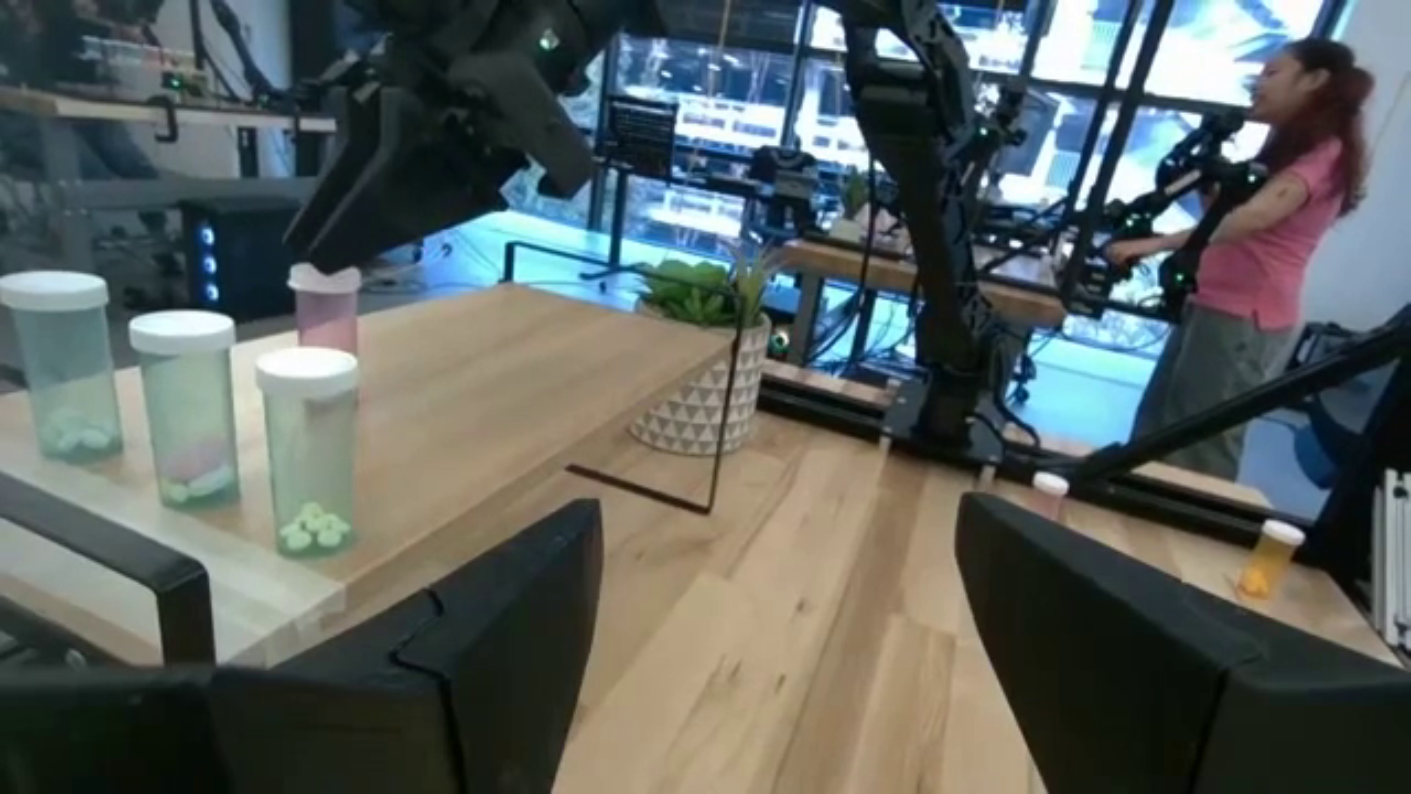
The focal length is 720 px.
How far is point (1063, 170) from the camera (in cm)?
338.4
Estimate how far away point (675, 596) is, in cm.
47.4
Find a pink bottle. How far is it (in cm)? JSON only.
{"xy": [325, 309], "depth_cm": 30.3}
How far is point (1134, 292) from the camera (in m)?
2.30
